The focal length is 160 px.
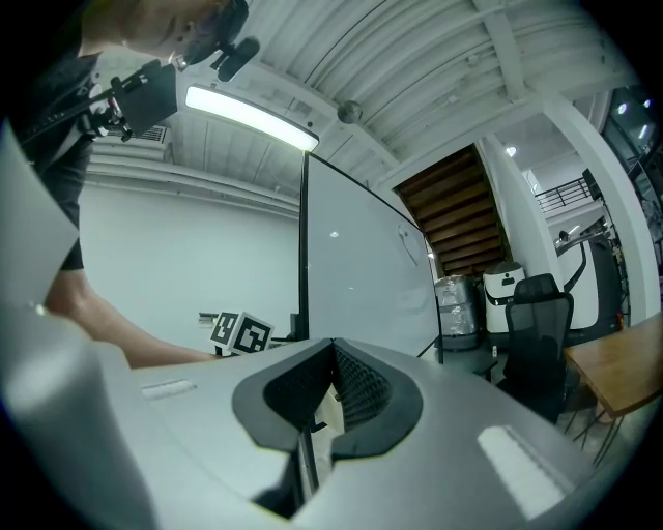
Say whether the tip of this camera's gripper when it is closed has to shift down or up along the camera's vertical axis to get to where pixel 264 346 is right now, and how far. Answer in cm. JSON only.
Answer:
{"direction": "down", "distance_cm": 8.4}

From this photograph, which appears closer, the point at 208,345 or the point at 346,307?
the point at 346,307

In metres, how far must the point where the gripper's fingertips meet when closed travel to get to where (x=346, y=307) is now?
0.395

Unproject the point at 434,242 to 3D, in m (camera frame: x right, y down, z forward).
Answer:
(1.947, -0.403, 2.674)

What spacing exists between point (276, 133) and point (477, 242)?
3396 mm

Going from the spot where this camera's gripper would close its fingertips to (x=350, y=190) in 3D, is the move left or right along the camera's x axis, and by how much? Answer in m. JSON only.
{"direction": "right", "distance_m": 0.089}

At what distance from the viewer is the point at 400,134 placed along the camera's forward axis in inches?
56.82

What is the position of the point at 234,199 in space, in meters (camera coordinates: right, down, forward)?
(-1.472, -0.972, 2.035)

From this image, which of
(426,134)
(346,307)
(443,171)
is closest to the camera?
(346,307)

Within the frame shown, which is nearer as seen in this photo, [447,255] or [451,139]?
[451,139]

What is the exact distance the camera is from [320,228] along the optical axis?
1.639ft

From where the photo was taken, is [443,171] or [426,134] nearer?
[426,134]

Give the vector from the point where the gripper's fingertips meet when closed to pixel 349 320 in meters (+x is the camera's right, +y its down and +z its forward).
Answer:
(0.061, 0.129, 0.377)

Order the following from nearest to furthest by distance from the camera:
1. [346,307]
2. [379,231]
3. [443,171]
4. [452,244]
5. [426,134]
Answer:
[346,307] → [379,231] → [426,134] → [443,171] → [452,244]

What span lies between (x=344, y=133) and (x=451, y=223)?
2.164m

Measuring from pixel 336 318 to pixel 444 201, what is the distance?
262.7cm

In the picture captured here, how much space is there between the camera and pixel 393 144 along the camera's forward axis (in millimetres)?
1595

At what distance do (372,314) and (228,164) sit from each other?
2451 mm

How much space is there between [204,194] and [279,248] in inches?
55.66

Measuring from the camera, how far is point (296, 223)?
8.850 feet

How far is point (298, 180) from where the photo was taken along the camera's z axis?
7.165 feet

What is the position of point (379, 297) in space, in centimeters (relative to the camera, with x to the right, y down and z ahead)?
(19.3, 13.9, 62.1)

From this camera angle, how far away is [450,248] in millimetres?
2474

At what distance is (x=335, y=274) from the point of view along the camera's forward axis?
49.2cm

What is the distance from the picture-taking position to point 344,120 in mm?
1030

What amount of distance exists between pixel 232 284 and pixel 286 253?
0.928 metres

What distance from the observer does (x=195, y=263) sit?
5.191ft
